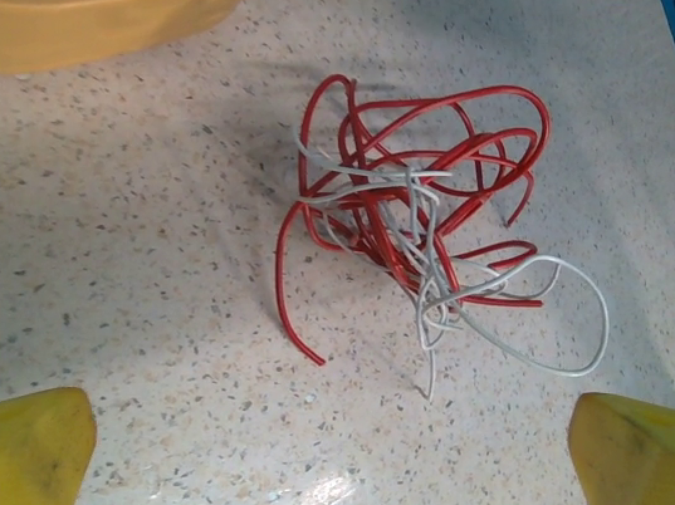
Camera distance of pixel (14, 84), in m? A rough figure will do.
Close to 0.17 m.

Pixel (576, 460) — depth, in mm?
Around 95 mm.

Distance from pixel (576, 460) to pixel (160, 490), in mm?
About 145 mm, straight-line.

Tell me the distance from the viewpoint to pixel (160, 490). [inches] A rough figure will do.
That's 7 in.

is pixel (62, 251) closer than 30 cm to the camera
yes

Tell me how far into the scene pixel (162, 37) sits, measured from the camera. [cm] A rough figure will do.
Roughly 19 cm from the viewpoint.

